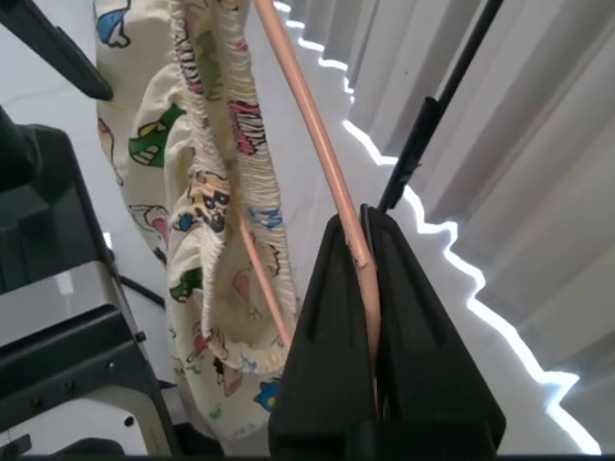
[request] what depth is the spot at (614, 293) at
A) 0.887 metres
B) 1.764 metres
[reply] A)
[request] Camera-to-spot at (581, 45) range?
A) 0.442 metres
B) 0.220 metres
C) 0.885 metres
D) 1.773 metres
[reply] C)
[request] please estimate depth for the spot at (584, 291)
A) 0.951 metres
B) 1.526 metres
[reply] A)
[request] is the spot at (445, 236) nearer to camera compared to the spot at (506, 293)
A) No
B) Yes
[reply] A)
